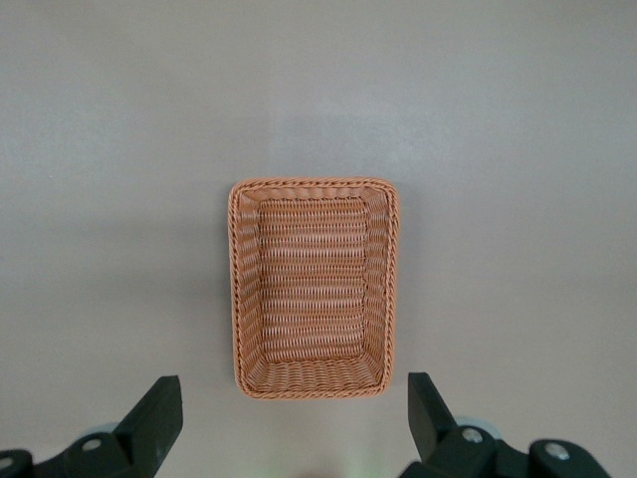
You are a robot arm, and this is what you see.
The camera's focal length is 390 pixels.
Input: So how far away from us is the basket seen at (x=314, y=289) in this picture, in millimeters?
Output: 626 millimeters
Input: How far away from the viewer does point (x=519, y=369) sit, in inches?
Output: 26.3 inches
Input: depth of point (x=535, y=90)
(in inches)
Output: 23.2 inches
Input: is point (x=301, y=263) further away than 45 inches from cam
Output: no
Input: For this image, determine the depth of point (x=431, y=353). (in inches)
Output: 25.9 inches
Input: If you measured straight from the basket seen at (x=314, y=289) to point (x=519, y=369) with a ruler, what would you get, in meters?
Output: 0.388 meters
